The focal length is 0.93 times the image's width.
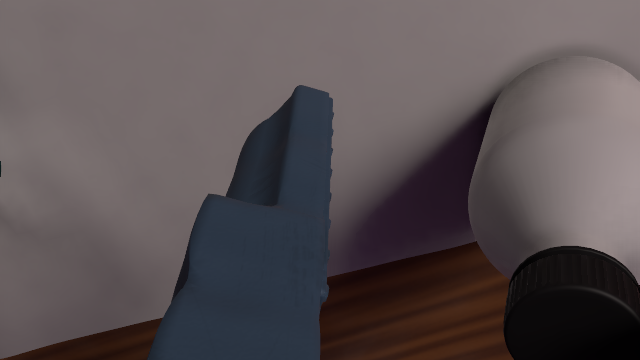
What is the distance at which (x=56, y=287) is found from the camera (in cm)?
32.7

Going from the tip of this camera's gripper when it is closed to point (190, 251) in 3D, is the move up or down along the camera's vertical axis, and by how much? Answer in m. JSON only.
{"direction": "down", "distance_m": 0.017}

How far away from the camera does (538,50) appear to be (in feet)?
0.813

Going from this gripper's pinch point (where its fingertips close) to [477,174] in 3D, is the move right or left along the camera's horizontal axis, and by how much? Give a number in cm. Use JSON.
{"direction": "right", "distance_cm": 5.3}

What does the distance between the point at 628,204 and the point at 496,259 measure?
1.71 inches

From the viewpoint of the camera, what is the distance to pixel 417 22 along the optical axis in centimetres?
24.3

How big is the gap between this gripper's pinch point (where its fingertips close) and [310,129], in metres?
0.027

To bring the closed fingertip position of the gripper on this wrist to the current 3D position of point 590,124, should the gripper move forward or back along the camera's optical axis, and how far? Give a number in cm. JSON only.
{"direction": "forward", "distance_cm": 2.6}

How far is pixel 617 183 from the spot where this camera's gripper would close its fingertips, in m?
0.085

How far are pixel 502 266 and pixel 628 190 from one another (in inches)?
1.72

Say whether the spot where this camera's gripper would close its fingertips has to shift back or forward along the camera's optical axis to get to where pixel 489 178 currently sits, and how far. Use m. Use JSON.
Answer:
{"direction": "forward", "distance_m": 0.038}

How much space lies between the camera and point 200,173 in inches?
11.19

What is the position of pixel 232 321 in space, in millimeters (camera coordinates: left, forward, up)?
(11, 73, -17)

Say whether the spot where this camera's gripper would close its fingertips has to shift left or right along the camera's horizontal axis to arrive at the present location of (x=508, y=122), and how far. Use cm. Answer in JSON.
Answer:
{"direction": "right", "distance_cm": 6.5}

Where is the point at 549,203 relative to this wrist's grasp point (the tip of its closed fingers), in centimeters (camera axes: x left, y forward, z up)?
(-6.5, 1.6, -1.4)

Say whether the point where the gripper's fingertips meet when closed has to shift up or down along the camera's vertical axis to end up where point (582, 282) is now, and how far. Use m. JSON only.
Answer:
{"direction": "down", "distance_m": 0.031}

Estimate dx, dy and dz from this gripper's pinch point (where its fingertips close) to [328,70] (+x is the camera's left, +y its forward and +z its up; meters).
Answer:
(-0.004, 0.105, 0.039)

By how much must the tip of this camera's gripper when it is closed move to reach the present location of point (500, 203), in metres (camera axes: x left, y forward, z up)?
(-0.056, 0.031, -0.015)

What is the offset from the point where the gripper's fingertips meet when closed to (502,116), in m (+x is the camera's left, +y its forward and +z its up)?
(-0.067, 0.065, 0.015)

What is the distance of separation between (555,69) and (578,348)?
12.3cm
